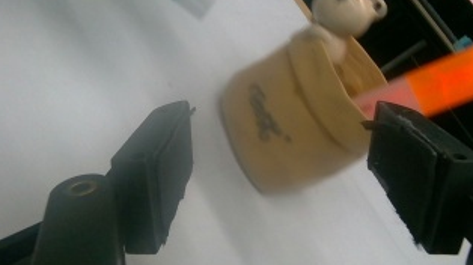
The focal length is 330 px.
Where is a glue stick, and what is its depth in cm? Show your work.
Position in the image: (463, 76)
Endpoints: (421, 66), (440, 112)
Apparent size = √((440 - 421)² + (112 - 66)²) = 50 px
Actual size ≈ 2.5 cm
Depth = focal length × actual size / apparent size = 330 × 2.5 / 50 = 16.5 cm
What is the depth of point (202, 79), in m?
0.21
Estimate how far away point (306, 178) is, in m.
0.17
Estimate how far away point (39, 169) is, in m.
0.12
